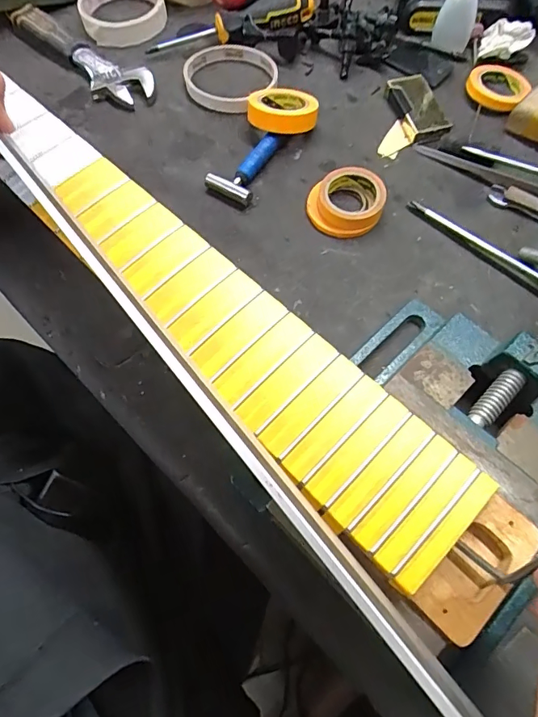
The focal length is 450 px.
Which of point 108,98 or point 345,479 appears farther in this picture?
point 108,98

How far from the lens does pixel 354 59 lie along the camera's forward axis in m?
0.43

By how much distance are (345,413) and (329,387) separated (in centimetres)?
1.6

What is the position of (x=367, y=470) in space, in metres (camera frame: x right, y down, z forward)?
(0.048, 0.055, 0.221)

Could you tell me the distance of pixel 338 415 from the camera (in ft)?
0.76

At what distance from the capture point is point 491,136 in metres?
0.40

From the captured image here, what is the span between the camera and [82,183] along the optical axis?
0.29 m

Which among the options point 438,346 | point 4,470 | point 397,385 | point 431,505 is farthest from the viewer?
point 4,470

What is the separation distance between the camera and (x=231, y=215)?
366 mm

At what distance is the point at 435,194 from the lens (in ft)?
1.25

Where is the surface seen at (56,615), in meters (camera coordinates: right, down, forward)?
(-0.109, 0.131, 0.231)

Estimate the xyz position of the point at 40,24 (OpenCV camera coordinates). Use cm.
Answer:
(-23.0, -33.7, 45.7)

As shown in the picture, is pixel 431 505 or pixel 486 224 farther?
pixel 486 224

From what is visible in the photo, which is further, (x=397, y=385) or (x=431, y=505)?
(x=397, y=385)

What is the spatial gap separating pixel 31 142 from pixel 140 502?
1.014ft

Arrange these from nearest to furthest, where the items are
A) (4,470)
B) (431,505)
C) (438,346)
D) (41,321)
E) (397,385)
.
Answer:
1. (431,505)
2. (397,385)
3. (438,346)
4. (41,321)
5. (4,470)

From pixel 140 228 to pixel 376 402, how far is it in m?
0.17

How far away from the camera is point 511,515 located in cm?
22.2

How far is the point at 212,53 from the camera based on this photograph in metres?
0.44

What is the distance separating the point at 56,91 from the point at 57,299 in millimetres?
247

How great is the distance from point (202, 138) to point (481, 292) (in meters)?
0.27

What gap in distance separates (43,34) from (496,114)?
445mm

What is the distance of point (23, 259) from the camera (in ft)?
1.16
